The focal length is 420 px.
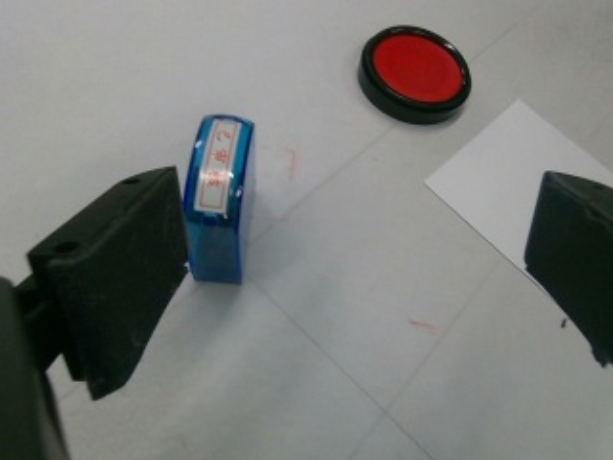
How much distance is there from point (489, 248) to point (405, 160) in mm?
65

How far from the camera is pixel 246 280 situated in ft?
0.609

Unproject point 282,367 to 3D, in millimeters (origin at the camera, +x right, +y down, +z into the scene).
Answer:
(-10, 56, 171)

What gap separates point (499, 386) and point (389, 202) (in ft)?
0.327

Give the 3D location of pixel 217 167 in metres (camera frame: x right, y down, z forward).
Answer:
(-0.030, -0.021, 0.142)

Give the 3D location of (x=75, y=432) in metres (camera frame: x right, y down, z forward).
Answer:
(-0.082, 0.072, 0.152)

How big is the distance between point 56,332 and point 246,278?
0.117m

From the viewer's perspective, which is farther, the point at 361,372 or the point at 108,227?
the point at 361,372

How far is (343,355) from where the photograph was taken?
17.6 centimetres

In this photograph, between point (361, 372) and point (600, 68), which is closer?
point (361, 372)

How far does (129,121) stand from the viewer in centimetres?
21.5

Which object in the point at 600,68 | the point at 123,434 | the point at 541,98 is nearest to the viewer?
the point at 123,434

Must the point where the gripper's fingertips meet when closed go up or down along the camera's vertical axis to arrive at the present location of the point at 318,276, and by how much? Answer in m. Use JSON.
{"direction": "down", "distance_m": 0.026}

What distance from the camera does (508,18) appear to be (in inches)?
11.81

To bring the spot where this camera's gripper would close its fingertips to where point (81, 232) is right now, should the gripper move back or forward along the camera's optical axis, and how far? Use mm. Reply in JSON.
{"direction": "back", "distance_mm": 34}

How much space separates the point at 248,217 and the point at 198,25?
14.6 cm

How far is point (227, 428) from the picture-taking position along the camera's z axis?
0.158 metres

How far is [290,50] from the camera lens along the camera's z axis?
0.832 feet

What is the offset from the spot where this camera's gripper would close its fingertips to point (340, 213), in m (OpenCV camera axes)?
(0.006, -0.004, 0.100)

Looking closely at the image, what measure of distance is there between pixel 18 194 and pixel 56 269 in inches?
6.05

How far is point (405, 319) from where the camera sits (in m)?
0.187

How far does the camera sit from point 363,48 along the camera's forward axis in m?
0.246

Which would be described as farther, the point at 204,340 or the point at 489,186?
the point at 489,186

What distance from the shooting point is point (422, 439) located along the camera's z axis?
16.5 centimetres

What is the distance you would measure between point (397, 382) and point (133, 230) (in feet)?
0.440

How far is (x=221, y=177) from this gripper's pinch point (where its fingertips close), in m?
0.053

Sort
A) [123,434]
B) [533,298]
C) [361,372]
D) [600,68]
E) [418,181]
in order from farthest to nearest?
1. [600,68]
2. [418,181]
3. [533,298]
4. [361,372]
5. [123,434]
